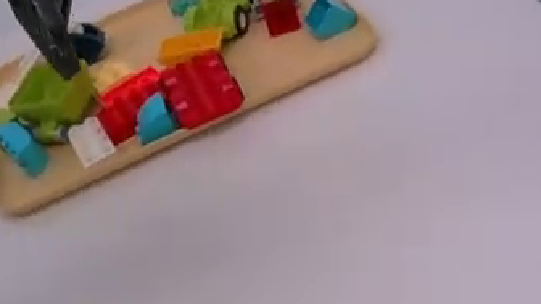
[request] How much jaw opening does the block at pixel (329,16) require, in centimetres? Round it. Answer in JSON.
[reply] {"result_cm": 4}
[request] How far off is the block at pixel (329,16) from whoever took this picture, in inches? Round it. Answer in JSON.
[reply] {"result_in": 23}
